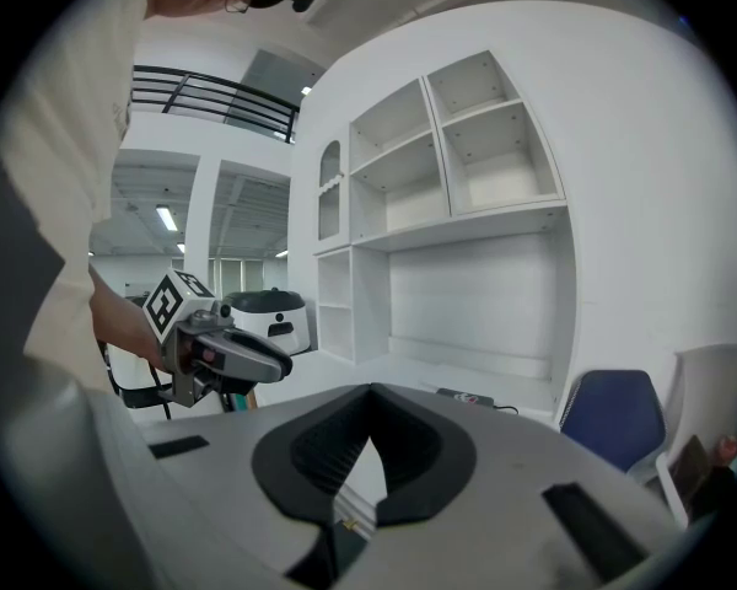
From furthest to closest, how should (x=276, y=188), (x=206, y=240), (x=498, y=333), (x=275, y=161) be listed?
(x=276, y=188), (x=275, y=161), (x=206, y=240), (x=498, y=333)

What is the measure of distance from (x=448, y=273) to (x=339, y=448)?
75.3 cm

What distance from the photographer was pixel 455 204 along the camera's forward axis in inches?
17.82

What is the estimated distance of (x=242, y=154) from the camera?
4.809 ft

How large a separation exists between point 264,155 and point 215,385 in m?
2.462

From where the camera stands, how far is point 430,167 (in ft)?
2.200

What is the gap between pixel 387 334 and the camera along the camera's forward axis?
0.930 meters

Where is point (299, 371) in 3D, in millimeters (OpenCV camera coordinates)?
(-289, 322, 715)

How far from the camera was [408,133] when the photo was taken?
0.774 meters

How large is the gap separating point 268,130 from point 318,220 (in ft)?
7.761

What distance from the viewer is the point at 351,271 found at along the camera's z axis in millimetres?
757

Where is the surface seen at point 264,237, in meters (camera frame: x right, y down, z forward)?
(-2.764, -1.508, 4.410)

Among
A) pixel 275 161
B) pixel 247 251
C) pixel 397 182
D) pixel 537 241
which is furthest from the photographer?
pixel 247 251

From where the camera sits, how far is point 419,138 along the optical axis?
50.0 cm

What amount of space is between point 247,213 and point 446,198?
3789mm

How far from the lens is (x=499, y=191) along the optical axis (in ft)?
1.777

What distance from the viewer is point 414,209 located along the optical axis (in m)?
0.802

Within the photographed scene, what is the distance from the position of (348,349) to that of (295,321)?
0.479 metres

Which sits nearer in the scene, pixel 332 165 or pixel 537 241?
pixel 537 241

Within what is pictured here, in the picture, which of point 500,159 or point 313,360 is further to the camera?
point 313,360

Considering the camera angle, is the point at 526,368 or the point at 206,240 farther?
the point at 206,240

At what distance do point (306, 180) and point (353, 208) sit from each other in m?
1.234

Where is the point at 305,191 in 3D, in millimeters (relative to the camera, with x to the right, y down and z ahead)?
(-613, -1001, 1587)
